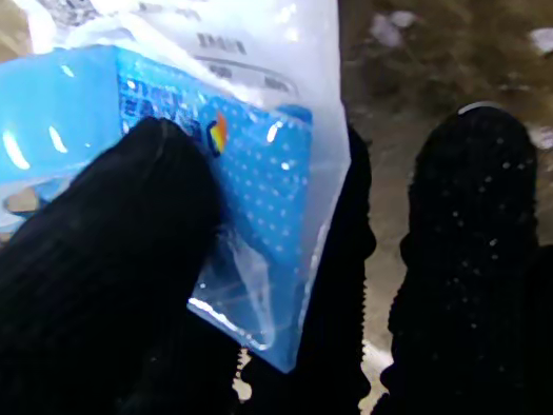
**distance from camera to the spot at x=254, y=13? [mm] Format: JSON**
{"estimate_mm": 93}

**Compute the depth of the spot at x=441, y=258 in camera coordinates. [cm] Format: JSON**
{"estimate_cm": 9.5}

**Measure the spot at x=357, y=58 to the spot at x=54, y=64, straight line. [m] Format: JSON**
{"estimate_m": 0.063}

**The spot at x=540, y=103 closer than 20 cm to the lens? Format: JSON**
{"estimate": true}

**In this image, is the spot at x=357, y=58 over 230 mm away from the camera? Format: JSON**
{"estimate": false}

